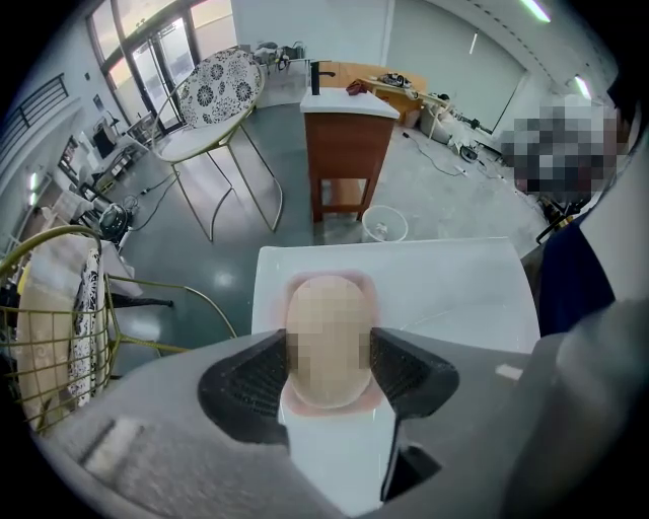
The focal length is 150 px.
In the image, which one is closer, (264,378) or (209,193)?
(264,378)

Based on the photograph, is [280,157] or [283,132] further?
[283,132]

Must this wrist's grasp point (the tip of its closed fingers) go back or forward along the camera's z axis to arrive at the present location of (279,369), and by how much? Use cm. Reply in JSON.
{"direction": "back", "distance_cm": 3.6}

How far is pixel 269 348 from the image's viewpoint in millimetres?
67

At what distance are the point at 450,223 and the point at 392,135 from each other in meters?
1.78

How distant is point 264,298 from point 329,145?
0.73 m

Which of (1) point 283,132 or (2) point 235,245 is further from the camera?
(1) point 283,132

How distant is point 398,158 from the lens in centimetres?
159.8

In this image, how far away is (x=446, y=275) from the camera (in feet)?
0.50

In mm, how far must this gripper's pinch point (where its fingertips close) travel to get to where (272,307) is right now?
60

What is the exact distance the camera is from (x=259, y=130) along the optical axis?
53.28 inches

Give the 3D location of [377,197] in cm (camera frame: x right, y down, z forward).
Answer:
(47.0, -51.5, 127.6)

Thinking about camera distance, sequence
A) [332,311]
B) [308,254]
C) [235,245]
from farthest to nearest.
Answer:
[235,245], [308,254], [332,311]

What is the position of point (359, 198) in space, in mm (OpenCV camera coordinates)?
(243, -400, 1027)

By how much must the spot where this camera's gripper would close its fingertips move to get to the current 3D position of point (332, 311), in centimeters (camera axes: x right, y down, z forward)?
(-0.4, -1.8, -1.8)

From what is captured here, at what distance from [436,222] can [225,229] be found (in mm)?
1608

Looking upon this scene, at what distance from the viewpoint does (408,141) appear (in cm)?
188.2

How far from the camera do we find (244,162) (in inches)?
40.59

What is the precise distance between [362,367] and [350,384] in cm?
1.5

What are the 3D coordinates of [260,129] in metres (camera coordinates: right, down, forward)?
(-0.739, -1.428, 1.364)

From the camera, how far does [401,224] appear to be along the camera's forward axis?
871mm

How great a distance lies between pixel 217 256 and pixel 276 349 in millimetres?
794

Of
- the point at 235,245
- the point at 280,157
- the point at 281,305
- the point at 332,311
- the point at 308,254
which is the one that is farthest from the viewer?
the point at 280,157

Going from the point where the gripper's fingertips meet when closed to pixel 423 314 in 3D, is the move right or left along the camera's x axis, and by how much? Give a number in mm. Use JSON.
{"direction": "right", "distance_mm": 95}

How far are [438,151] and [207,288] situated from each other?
3262 mm

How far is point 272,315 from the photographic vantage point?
127 millimetres

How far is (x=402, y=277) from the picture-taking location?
0.15 meters
